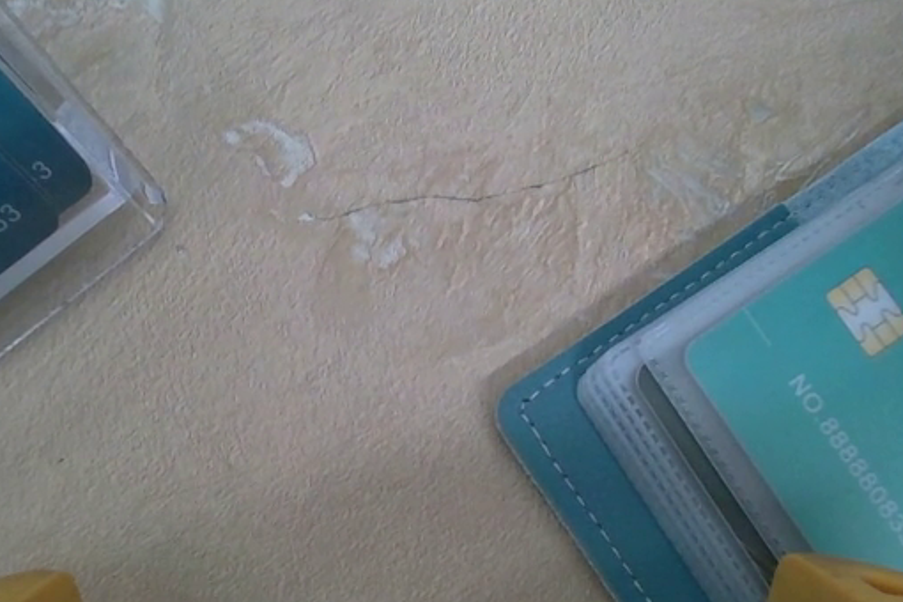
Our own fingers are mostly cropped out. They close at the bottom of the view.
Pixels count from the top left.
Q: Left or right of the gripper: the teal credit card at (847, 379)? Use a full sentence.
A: To grasp the teal credit card at (847, 379), the jaws have to slide right.
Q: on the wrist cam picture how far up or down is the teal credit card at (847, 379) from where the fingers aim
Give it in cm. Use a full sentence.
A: To bring the jaws onto the teal credit card at (847, 379) vertically in the wrist view, the gripper should travel 2.4 centimeters up.
